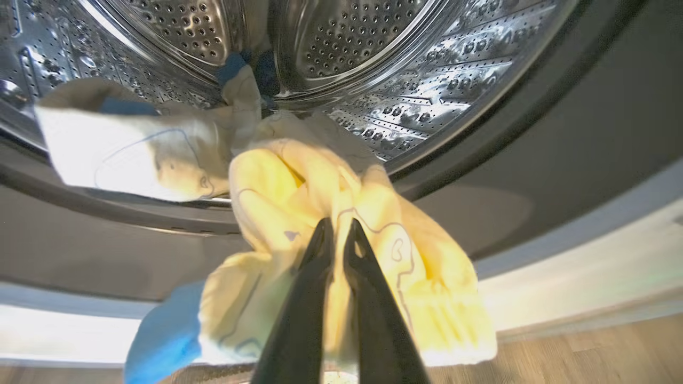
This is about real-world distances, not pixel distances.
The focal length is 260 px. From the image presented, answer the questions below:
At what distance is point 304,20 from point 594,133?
1.130ft

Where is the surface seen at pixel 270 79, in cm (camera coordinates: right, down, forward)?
(-10.9, -16.6, 40.7)

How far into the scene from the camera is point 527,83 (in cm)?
14.2

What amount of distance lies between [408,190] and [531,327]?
5.02 inches

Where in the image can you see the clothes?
(288, 181)

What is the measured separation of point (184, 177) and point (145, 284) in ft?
0.238

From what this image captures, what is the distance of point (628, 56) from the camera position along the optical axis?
92 mm

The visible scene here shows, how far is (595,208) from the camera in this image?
9.5 cm

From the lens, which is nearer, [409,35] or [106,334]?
[106,334]

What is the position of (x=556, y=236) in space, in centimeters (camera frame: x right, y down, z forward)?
(9.1, 2.1, 10.8)

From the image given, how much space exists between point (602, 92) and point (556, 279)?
9.4 centimetres

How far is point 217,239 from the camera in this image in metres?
0.193

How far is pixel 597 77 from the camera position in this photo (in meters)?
0.105

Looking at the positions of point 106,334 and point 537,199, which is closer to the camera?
point 537,199

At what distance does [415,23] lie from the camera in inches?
14.10

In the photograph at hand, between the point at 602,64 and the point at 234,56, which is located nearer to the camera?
the point at 602,64

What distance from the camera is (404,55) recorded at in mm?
384

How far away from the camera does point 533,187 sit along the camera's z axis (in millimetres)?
123
